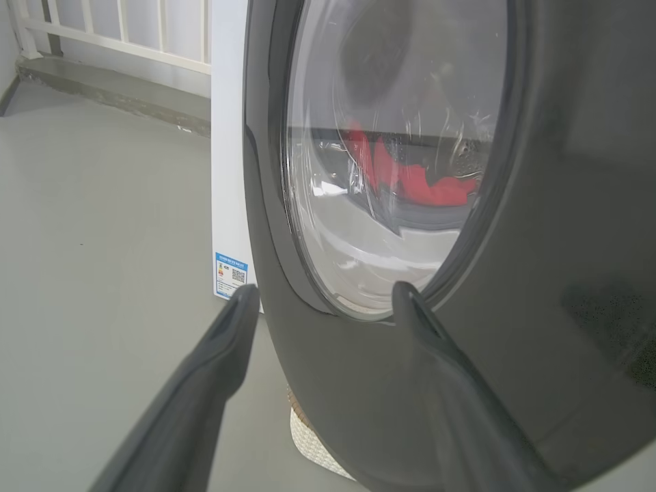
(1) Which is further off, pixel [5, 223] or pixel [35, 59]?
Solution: pixel [35, 59]
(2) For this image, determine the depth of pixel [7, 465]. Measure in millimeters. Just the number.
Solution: 412
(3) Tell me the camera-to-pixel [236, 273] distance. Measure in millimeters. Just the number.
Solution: 629
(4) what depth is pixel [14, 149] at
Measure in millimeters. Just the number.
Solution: 875
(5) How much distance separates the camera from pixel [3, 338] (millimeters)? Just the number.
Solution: 528
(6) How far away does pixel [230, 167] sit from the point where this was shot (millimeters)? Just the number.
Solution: 501
